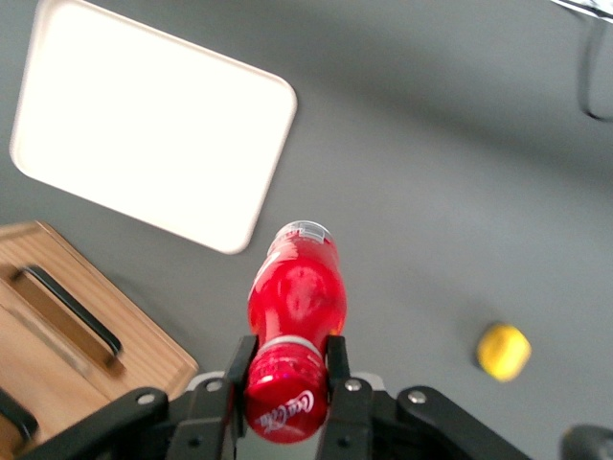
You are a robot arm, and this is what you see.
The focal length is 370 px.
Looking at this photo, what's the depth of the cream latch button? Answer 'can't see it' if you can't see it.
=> can't see it
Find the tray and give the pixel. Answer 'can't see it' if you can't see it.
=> (145,125)
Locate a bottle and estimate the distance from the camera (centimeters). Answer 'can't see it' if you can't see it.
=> (296,288), 15.4 centimeters
